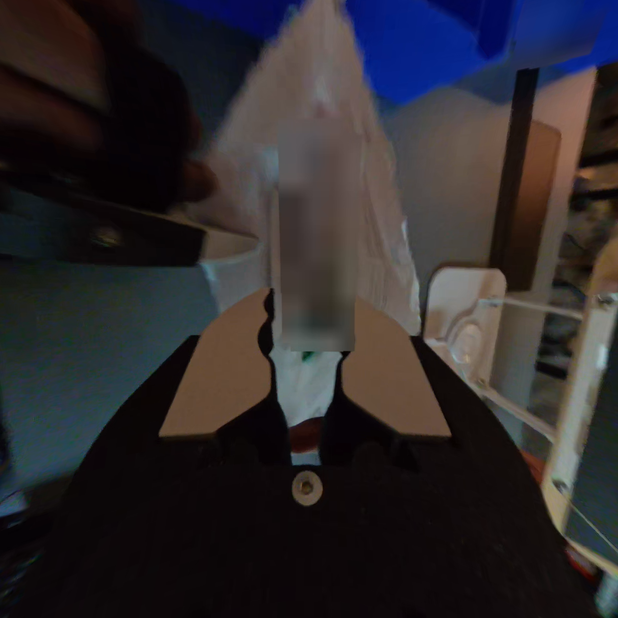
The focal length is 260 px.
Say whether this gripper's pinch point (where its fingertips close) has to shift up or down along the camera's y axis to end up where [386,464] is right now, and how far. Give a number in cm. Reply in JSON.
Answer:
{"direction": "down", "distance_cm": 4.4}

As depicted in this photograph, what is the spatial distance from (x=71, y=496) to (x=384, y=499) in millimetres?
61

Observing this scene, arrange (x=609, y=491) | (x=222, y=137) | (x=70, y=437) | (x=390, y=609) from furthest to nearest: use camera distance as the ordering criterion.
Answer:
1. (x=609, y=491)
2. (x=70, y=437)
3. (x=222, y=137)
4. (x=390, y=609)

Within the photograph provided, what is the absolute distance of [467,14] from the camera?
0.732 ft

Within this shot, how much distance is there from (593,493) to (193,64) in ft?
1.73

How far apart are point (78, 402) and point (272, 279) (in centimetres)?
20.0

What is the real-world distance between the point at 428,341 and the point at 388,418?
0.34 meters

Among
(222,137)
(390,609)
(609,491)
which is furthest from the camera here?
(609,491)

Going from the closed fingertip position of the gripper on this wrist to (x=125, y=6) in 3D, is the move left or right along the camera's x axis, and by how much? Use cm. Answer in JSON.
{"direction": "left", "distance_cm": 4.7}

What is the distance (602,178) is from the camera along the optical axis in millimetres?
1711

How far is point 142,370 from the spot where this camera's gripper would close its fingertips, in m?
0.19

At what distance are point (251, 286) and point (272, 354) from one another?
0.153 feet

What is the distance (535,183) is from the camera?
0.41m

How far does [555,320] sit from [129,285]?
2.45 m

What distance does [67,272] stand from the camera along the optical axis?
20.0cm

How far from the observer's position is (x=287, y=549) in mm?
42

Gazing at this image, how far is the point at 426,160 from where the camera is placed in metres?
0.32

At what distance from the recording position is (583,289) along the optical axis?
1869mm

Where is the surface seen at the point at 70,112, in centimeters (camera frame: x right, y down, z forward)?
(-6.0, -5.0, 6.5)

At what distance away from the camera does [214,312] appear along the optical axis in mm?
250

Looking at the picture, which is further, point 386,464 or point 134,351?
point 134,351

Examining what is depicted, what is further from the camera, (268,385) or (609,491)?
(609,491)

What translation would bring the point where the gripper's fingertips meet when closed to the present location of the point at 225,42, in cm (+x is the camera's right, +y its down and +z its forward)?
(-6.7, -20.8, 6.9)

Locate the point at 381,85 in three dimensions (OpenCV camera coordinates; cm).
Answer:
(7.2, -22.3, 25.8)

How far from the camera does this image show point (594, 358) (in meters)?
0.23

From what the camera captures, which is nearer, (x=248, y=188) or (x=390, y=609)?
(x=390, y=609)

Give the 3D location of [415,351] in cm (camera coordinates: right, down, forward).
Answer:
(3.6, 1.4, 8.6)
